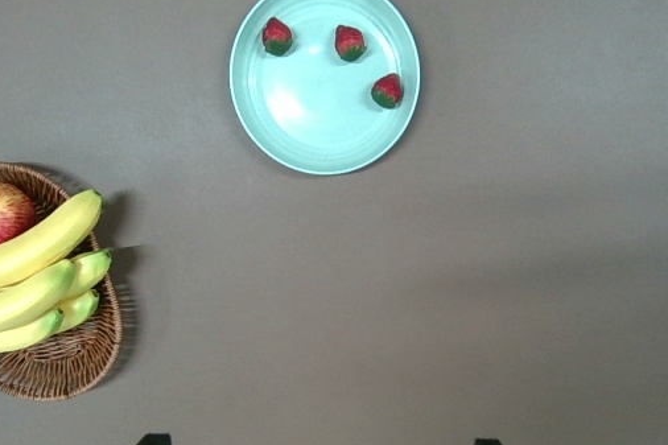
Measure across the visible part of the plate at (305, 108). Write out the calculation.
Real size ≈ 19.8 cm
Edges: (230, 74), (419, 74)
Size in the image = 419 - 230 = 189 px
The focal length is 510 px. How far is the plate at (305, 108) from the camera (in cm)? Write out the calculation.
Distance = focal length × real size / size in the image = 510 × 19.8 / 189 = 53.4 cm
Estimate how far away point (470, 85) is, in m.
0.558
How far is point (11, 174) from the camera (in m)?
0.548
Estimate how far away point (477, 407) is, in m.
0.642
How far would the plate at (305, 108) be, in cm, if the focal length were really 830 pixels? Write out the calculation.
Distance = focal length × real size / size in the image = 830 × 19.8 / 189 = 87.0 cm
